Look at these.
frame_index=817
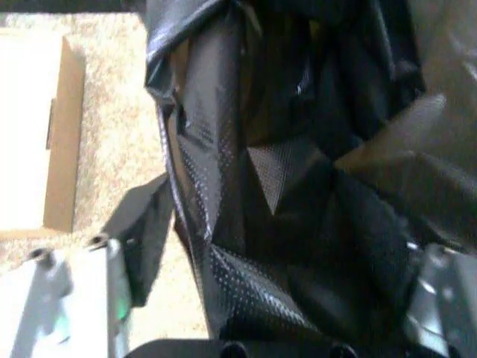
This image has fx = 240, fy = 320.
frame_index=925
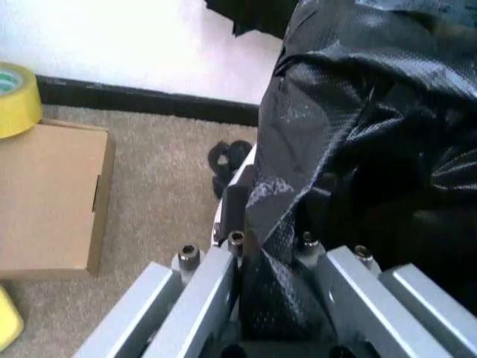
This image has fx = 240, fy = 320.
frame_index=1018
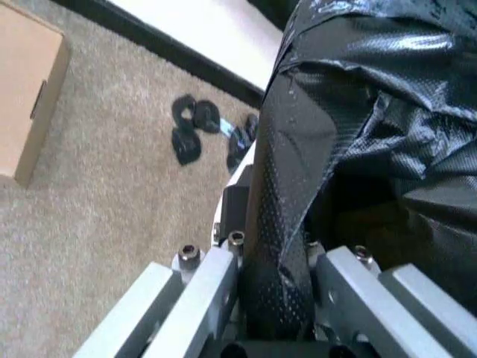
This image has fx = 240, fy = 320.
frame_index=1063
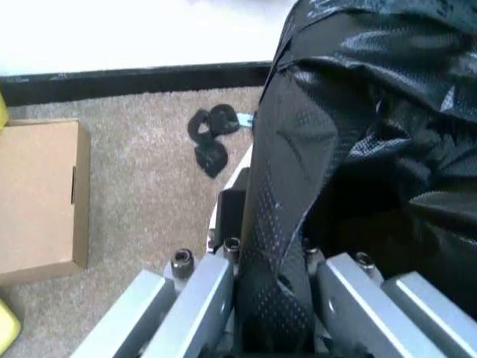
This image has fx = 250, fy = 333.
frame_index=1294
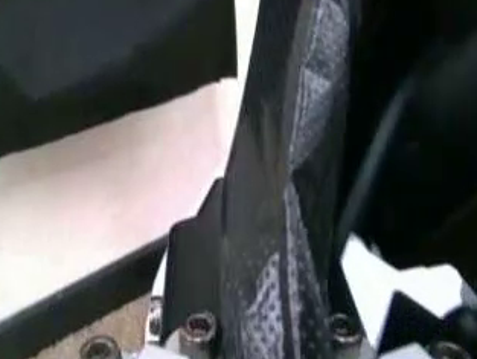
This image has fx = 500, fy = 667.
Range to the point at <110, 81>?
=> 41.7 centimeters
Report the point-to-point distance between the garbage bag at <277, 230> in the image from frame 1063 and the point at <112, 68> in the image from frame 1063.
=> 51.4 centimeters
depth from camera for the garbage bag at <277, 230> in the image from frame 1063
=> 6.9 centimeters
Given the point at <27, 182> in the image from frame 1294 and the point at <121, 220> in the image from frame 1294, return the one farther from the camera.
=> The point at <121, 220> in the image from frame 1294
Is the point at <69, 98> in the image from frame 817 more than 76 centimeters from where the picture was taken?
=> No
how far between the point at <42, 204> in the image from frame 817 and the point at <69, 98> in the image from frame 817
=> 11.6 centimeters
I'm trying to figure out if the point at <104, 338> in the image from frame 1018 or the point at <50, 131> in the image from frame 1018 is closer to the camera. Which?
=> The point at <104, 338> in the image from frame 1018
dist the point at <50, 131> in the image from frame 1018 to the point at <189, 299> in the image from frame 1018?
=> 44.3 centimeters
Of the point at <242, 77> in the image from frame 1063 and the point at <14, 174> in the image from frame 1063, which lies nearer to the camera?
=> The point at <14, 174> in the image from frame 1063
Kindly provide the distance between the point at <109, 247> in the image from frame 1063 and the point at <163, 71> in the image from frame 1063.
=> 27.6 centimeters
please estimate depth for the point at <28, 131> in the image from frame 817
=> 27.0 centimeters
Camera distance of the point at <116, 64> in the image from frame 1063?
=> 47.8 centimeters
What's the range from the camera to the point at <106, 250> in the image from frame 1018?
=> 39.2 centimeters
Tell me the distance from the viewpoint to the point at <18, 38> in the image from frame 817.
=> 29.4 centimeters
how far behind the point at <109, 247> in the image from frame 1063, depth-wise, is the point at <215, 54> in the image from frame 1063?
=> 10.1 centimeters
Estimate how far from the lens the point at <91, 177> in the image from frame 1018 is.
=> 40.7 centimeters
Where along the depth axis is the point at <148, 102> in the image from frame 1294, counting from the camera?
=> 45.1 centimeters
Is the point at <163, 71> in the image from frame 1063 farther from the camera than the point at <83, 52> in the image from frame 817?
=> Yes
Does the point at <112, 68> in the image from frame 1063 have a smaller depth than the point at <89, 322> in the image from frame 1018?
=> No
